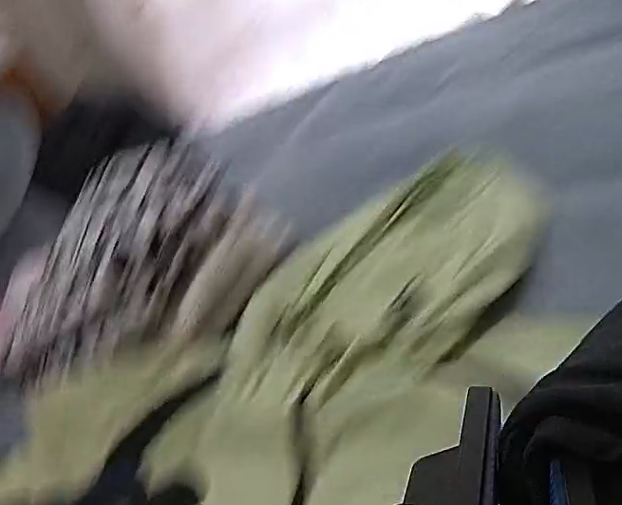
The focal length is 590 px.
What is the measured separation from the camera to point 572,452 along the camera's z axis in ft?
0.29

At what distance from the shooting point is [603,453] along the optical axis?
0.09m

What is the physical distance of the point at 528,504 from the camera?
0.304ft

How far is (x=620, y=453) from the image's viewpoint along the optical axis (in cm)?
8.5
